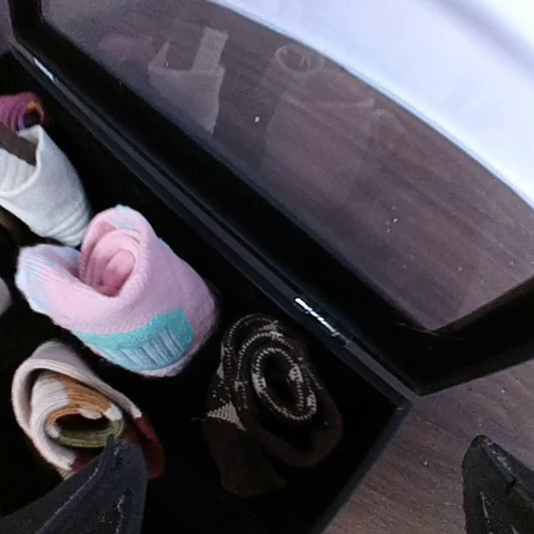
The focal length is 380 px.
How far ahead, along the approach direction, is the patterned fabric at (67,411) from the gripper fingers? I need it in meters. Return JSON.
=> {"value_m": 0.02}
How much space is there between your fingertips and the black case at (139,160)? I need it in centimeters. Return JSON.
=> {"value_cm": 16}
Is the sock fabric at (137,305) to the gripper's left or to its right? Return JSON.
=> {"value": "left"}
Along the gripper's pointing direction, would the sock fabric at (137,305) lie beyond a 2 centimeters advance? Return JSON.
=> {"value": true}
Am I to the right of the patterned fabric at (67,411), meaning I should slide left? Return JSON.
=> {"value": true}
